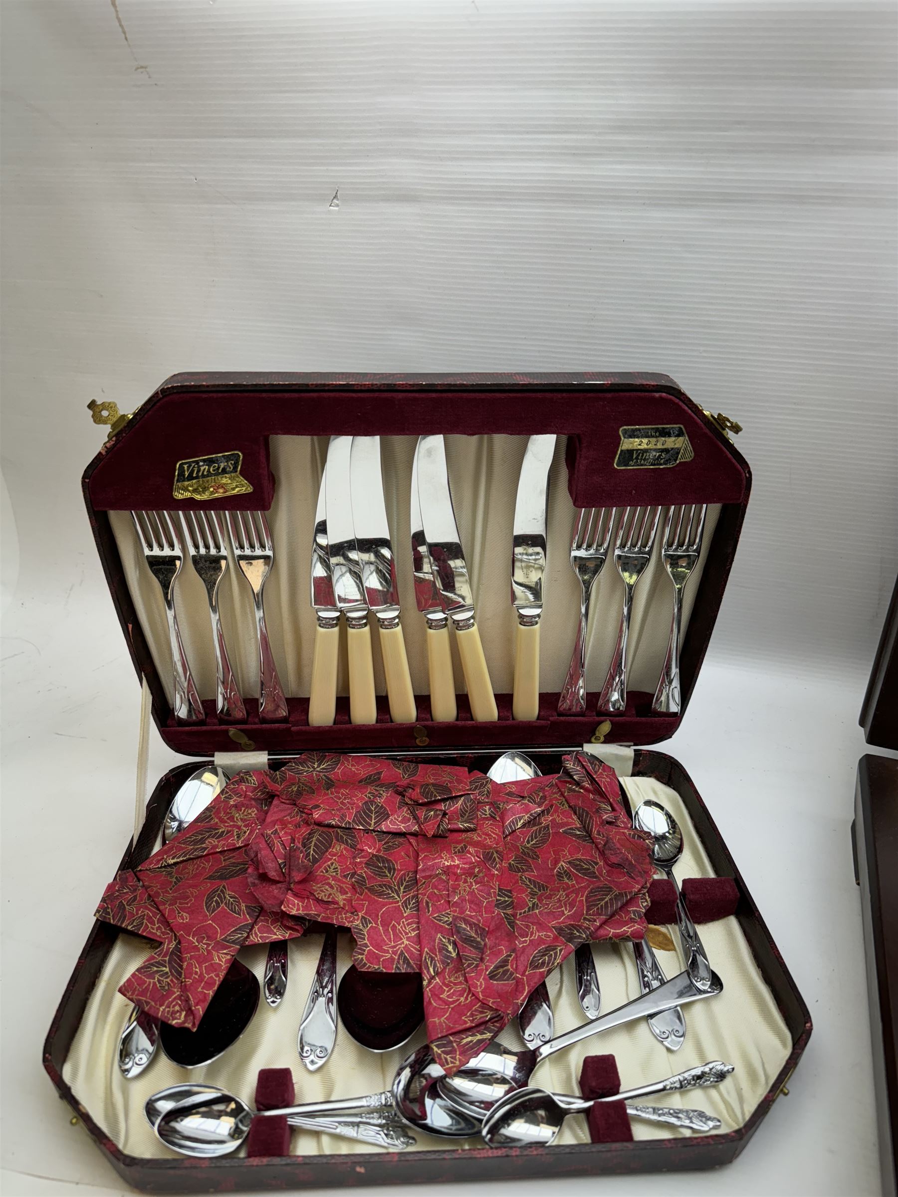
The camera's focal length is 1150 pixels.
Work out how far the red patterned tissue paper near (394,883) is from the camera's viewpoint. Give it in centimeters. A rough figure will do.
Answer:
81 centimetres
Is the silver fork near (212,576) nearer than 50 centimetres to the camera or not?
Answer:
No
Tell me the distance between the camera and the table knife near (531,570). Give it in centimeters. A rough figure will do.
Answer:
87 centimetres
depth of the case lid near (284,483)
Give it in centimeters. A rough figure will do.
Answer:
85 centimetres
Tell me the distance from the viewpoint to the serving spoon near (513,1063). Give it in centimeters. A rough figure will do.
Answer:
74 centimetres
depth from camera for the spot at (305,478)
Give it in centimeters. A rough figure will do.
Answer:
85 centimetres
